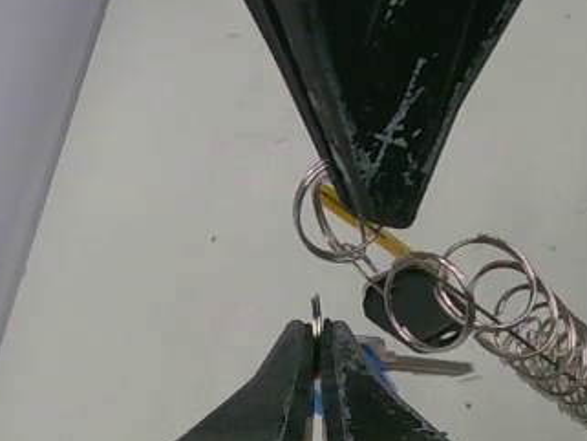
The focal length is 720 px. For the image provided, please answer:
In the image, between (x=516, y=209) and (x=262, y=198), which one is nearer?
(x=516, y=209)

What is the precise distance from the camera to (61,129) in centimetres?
81.0

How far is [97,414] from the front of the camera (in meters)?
0.593

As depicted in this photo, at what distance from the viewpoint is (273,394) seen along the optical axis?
0.332ft

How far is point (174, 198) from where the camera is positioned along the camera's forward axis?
2.132 ft

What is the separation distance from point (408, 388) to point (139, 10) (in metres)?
0.545

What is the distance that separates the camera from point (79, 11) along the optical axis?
0.851 m

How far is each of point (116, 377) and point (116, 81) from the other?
1.087ft

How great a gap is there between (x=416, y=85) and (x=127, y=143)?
1.995ft

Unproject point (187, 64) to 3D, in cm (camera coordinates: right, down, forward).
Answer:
(-10.4, -15.3, 71.9)

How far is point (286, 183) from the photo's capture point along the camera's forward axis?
23.10 inches

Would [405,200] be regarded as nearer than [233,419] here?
No

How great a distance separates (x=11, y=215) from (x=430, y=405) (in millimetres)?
502

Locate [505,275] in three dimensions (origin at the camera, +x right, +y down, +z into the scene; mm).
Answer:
(137, 35, 455)

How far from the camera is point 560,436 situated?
1.302 feet

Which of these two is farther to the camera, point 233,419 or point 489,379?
point 489,379

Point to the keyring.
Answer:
[326,211]

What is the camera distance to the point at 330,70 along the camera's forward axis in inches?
5.29
